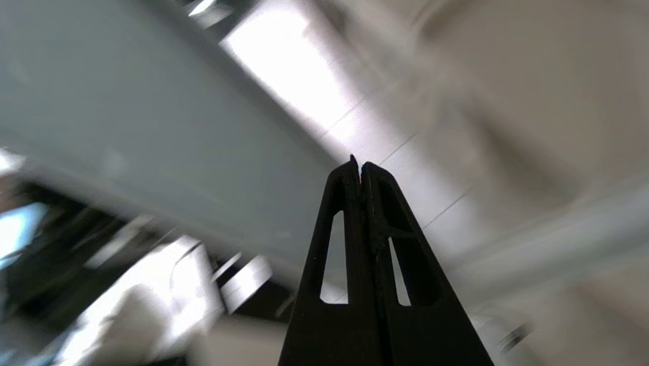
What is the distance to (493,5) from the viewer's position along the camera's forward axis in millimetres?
520

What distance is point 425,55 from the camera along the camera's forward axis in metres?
0.551

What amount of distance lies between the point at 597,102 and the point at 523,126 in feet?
0.221

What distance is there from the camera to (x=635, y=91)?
0.384 meters

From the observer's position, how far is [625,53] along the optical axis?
403mm

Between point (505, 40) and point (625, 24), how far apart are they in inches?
4.53

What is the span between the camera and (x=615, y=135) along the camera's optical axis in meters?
0.379

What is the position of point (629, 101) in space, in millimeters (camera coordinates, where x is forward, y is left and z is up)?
(384, -281, 75)

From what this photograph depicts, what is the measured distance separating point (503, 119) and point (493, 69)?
69mm

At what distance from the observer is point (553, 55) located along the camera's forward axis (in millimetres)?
447

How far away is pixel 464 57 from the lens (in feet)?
1.691

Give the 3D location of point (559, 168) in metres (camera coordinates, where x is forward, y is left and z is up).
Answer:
(0.400, -0.225, 0.014)

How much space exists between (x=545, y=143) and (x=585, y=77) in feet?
0.252

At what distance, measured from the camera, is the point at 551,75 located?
0.440 metres

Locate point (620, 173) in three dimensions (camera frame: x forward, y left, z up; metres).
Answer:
(0.363, -0.260, 0.008)

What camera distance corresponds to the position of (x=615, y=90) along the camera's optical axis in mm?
396
